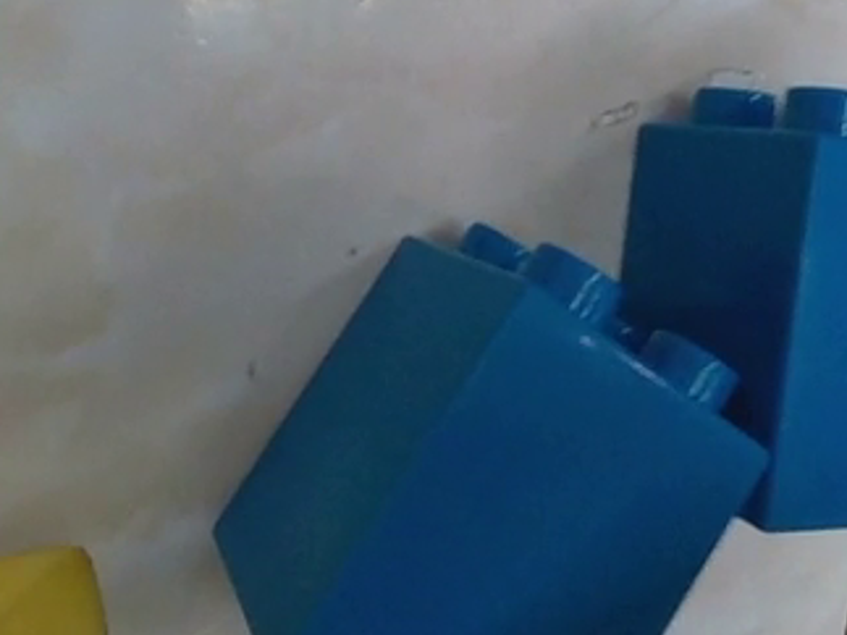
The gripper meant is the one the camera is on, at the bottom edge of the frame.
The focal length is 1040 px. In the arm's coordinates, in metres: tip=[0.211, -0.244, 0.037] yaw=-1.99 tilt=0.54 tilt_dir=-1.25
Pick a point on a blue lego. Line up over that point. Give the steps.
Blue lego: pixel (465, 541)
Spot straight below the gripper: (476, 605)
Error right in the image ≈ -0.004 m
Error up in the image ≈ 0.008 m
Image right, in the arm's axes = (cos(yaw), sin(yaw)) = (cos(-1.99), sin(-1.99)) = (-0.407, -0.913)
Image up, in the arm's axes = (-sin(yaw), cos(yaw)) = (0.913, -0.407)
Move = error right × image right + error up × image up = -0.004 × (-0.407, -0.913) + 0.008 × (0.913, -0.407) = (0.009, 0.000) m
Goal = tip + move = (0.211, -0.244) + (0.009, 0.000) = (0.220, -0.244) m
Distance to move = √(0.009² + 0.000²) = 0.009 m
Lined up before moving (within 0.02 m)? 0.009 < 0.02, so yes
